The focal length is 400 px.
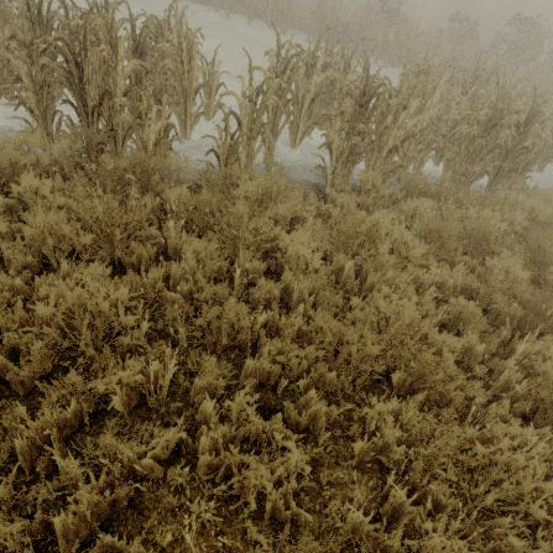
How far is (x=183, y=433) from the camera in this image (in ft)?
8.63

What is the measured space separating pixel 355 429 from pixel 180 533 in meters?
1.57

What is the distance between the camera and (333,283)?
466cm

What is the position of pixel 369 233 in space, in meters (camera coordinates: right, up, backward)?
(1.21, 0.53, -5.13)

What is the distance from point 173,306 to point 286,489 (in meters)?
2.09

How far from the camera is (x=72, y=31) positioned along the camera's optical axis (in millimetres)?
7248

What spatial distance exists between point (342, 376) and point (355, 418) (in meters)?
0.39

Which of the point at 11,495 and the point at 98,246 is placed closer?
the point at 11,495

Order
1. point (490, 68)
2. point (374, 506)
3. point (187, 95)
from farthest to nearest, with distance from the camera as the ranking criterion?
point (490, 68) → point (187, 95) → point (374, 506)

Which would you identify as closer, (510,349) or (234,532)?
(234,532)

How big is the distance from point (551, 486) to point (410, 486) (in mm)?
931

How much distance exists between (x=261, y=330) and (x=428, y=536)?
207 centimetres

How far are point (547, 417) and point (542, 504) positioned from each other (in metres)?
1.04

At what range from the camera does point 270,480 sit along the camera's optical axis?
8.21 feet

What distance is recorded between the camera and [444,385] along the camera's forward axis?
357cm

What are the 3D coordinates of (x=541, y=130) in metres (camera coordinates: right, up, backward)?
(5.96, 3.22, -8.89)

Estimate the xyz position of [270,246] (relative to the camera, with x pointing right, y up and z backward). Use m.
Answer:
(-0.06, 0.35, -5.10)

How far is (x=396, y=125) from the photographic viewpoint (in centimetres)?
663

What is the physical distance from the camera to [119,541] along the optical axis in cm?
236

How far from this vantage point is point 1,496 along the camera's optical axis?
2216 millimetres

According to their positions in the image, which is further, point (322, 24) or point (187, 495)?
point (322, 24)

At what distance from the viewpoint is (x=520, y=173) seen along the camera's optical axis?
8859mm

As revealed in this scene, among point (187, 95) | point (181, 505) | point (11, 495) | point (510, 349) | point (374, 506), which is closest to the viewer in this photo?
point (11, 495)
